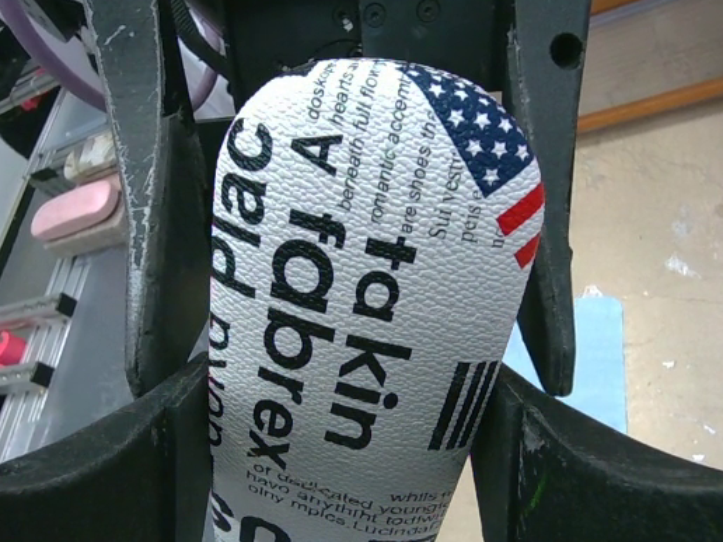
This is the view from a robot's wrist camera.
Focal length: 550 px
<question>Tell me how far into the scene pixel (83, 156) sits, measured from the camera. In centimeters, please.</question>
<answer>80.6 cm.</answer>
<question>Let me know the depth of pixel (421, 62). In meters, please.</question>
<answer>About 0.153 m from the camera.</answer>
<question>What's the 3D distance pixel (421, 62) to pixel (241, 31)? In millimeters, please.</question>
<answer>Straight line: 53 mm.</answer>
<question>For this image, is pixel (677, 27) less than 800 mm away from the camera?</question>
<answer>yes</answer>
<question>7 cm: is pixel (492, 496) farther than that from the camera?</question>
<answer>yes</answer>
